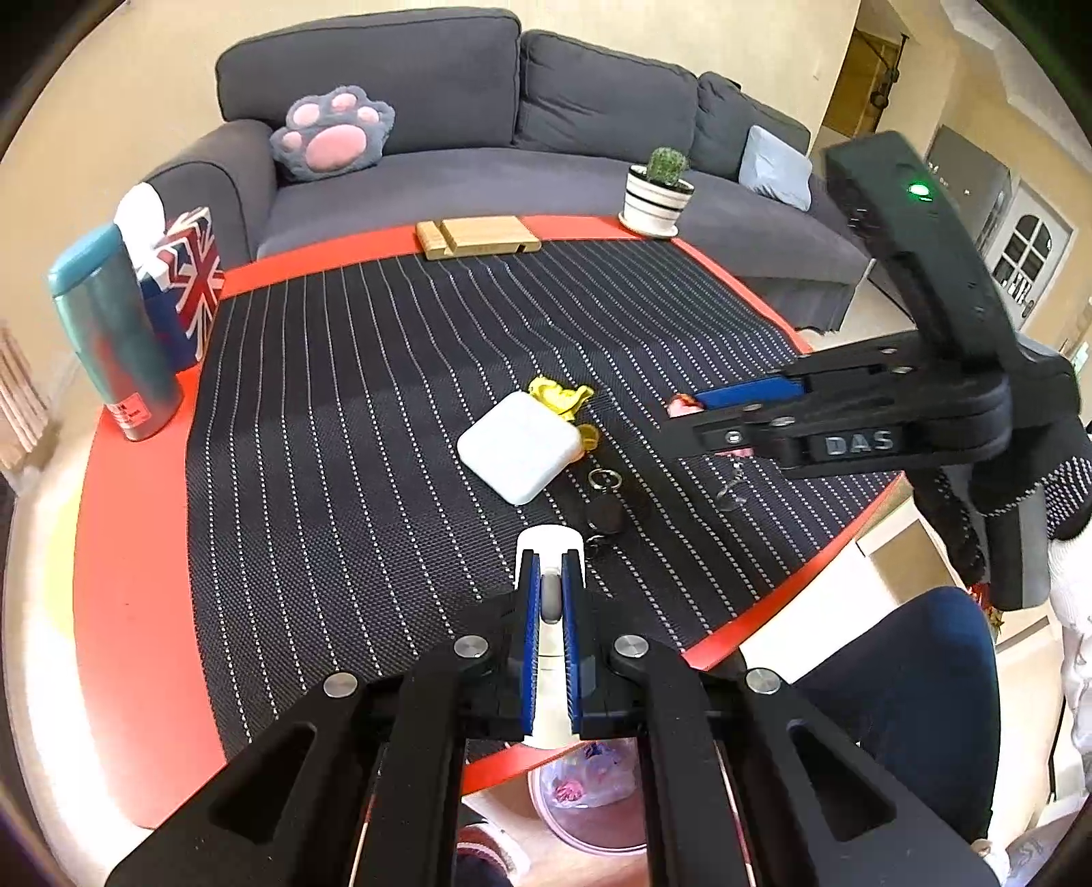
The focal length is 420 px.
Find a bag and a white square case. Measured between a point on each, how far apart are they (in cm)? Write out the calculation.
Bag: pixel (590, 795), depth ≈ 46.0 cm
White square case: pixel (520, 445), depth ≈ 23.7 cm
Offset across the image ≈ 49.4 cm
Depth offset = 46.0 − 23.7 = 22.3 cm
Distance = √(offset across the image² + depth offset²) = √(49.4² + 22.3²) = 54.2 cm
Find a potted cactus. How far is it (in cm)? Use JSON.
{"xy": [657, 190], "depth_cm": 45.7}
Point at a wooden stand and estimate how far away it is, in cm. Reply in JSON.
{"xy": [479, 238], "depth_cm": 40.3}
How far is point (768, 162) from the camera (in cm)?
109.5
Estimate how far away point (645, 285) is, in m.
0.425
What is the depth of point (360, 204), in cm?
56.3
